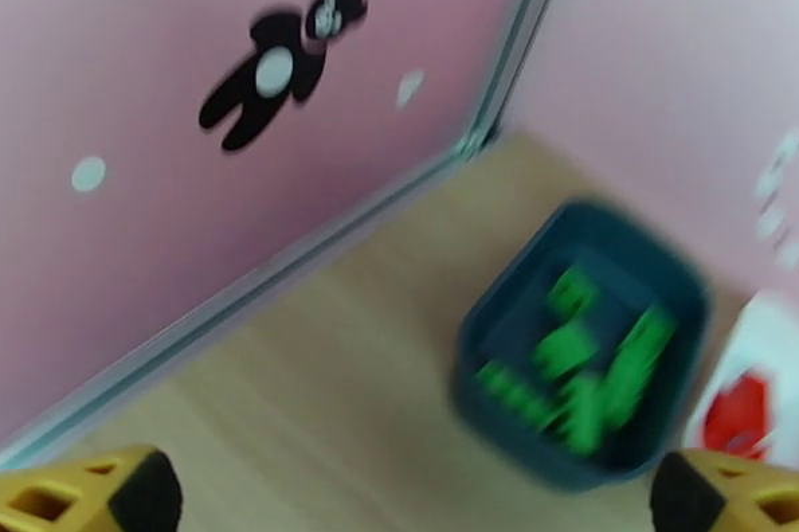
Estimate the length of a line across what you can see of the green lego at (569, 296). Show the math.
Physical span ≈ 4.0 cm
Endpoints: (554, 311), (588, 278)
Span in the image = √((588 - 554)² + (311 - 278)²) = 47 px
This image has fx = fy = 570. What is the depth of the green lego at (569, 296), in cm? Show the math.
Distance from the camera = focal length · physical span / span in the image = 570 · 4.0 / 47 = 48.5 cm
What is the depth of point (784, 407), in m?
0.443
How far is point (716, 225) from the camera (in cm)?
54.4
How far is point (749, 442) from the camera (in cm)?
38.7
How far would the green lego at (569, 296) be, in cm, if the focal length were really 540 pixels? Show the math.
Distance from the camera = focal length · physical span / span in the image = 540 · 4.0 / 47 = 46.0 cm
